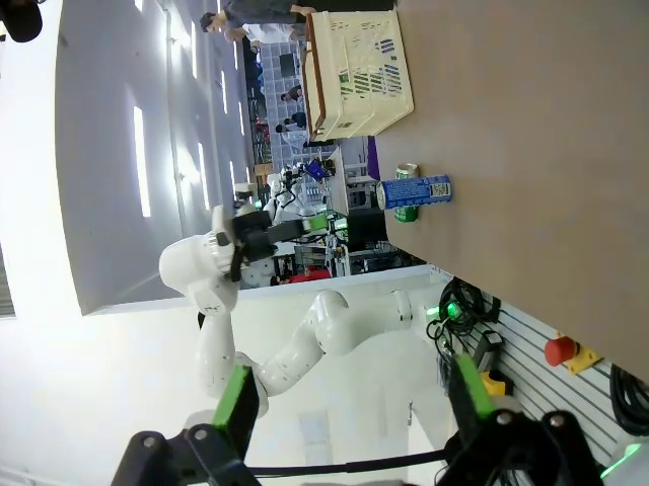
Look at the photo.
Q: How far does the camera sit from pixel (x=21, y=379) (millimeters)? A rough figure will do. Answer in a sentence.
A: The camera is separated from pixel (x=21, y=379) by 1165 mm.
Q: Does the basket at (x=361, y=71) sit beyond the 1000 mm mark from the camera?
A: no
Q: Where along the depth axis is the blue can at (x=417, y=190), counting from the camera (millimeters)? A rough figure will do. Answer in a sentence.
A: The range from the camera to the blue can at (x=417, y=190) is 607 mm.
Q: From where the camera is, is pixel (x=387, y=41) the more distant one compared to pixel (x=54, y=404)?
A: no
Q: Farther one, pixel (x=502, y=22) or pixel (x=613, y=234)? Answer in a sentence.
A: As for pixel (x=502, y=22) and pixel (x=613, y=234), the farther away is pixel (x=502, y=22).
